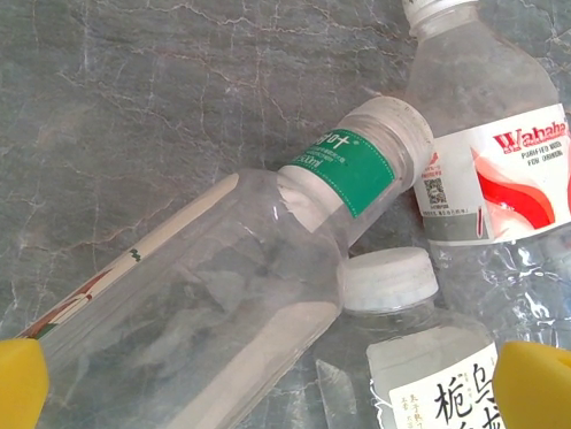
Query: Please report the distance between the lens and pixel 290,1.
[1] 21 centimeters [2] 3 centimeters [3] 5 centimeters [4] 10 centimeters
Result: 1
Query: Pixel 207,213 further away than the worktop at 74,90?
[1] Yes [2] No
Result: 2
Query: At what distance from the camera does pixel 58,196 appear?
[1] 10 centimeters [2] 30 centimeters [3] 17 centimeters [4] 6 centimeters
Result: 3
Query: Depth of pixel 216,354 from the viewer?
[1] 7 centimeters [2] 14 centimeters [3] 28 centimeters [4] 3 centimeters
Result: 2
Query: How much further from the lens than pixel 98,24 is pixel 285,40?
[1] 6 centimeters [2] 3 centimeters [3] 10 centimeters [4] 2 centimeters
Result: 2
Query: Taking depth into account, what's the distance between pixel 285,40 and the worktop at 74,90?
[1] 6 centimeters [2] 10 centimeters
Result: 2
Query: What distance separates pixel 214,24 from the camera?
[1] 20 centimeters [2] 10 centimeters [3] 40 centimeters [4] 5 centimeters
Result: 1
